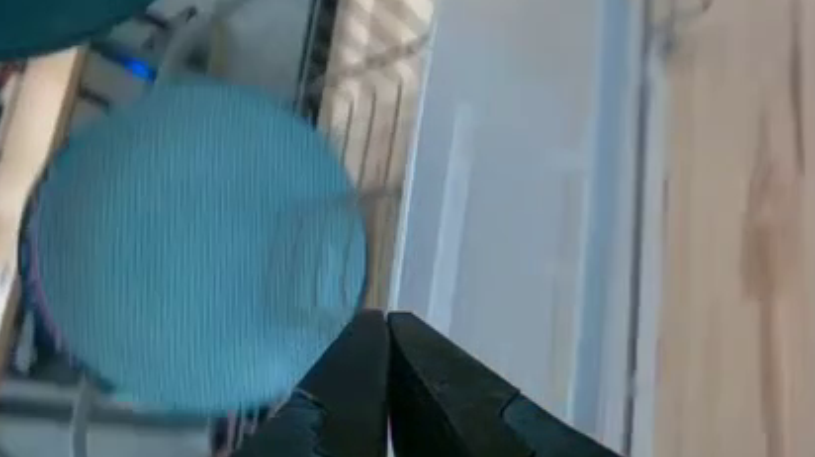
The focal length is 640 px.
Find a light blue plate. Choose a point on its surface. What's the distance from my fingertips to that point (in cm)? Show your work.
Where the fingertips would meet: pixel (388, 337), depth ≈ 11.0 cm
Light blue plate: pixel (192, 240), depth ≈ 41.4 cm
Ahead = object depth − fingertip depth = 41.4 − 11.0 = 30.4 cm
Right of the fingertips ≈ -9.8 cm
Down from the fingertips ≈ -1.0 cm
Total distance = √(ahead² + right² + down²) = √(30.4² + (-9.8)² + (-1.0)²) = 32.0 cm
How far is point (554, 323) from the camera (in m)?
0.262
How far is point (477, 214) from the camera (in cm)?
23.3
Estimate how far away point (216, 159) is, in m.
0.426
